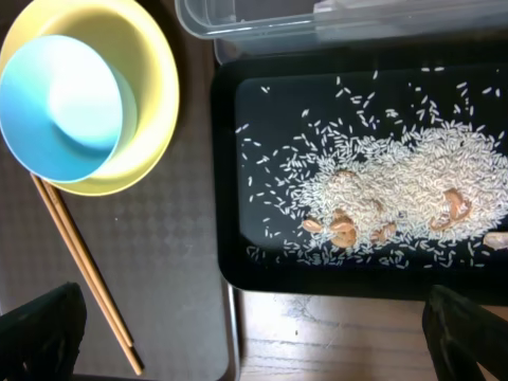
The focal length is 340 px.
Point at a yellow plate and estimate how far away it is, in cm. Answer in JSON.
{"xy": [110, 24], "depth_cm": 30.8}
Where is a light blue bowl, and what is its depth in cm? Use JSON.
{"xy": [58, 94], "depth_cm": 33.2}
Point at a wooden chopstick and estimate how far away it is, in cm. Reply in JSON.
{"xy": [52, 199], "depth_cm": 34.8}
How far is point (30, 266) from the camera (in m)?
0.376
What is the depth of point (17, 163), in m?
0.356
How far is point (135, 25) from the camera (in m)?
0.298
